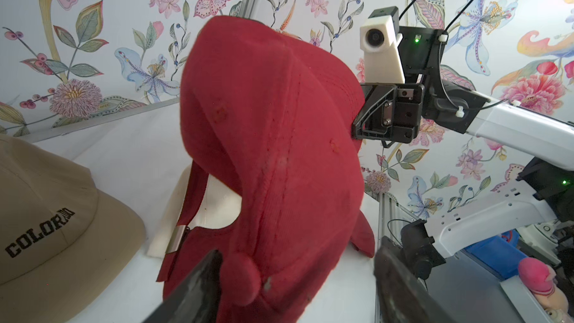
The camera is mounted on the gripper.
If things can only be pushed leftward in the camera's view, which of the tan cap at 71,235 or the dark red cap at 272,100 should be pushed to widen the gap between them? the tan cap
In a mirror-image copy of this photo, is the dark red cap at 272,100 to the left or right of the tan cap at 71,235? left
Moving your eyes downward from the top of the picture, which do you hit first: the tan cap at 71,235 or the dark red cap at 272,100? the dark red cap
